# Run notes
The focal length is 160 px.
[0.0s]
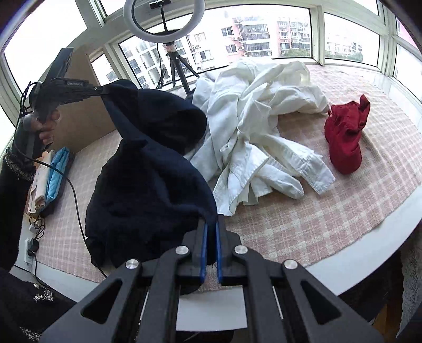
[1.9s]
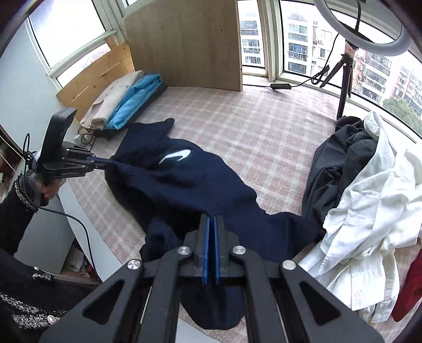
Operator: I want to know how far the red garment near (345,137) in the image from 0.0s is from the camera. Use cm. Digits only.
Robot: 21.7
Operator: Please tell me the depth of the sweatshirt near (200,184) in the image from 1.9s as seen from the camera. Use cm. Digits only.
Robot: 24.7
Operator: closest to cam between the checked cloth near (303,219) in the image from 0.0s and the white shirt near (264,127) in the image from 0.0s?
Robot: checked cloth
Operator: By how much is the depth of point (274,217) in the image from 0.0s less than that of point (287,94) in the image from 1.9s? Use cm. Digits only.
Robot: 17.4
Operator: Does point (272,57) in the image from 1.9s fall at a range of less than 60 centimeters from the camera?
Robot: yes
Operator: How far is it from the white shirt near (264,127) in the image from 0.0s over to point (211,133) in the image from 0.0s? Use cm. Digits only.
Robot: 9.3
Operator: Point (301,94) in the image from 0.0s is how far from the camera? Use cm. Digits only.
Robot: 27.8
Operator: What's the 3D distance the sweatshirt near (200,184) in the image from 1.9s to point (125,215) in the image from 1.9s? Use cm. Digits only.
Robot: 18.8
